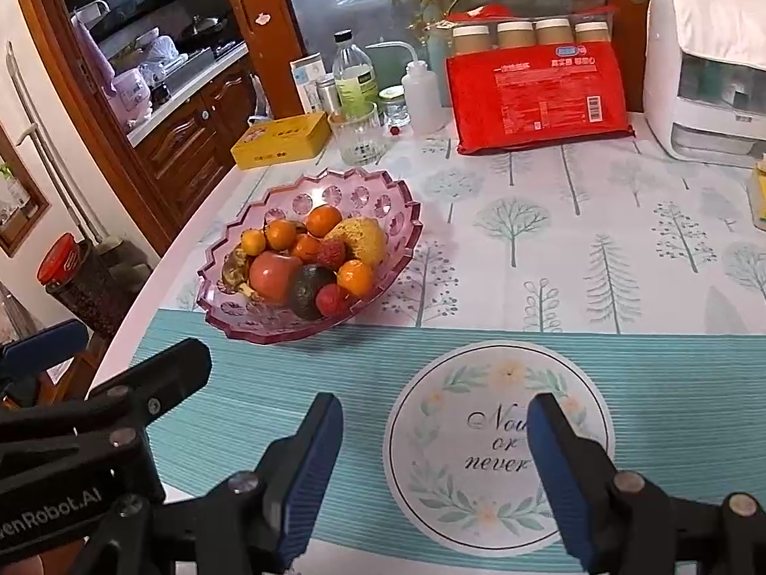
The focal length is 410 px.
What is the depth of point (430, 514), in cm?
30.9
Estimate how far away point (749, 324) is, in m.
0.363
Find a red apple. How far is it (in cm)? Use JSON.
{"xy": [273, 270], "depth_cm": 43.6}
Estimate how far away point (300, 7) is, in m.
0.644
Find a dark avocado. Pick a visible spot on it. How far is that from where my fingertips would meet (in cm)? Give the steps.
Where the fingertips would meet: pixel (438, 407), depth ≈ 12.9 cm
Dark avocado: pixel (311, 278), depth ≈ 41.4 cm
Forward = object depth - fingertip depth = 41.4 - 12.9 = 28.5 cm
Right of the fingertips ≈ -12.9 cm
Down from the fingertips ≈ -5.3 cm
Straight-line distance = √(forward² + right² + down²) = √(28.5² + (-12.9)² + (-5.3)²) = 31.7 cm
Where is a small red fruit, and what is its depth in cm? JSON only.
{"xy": [333, 302], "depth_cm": 38.9}
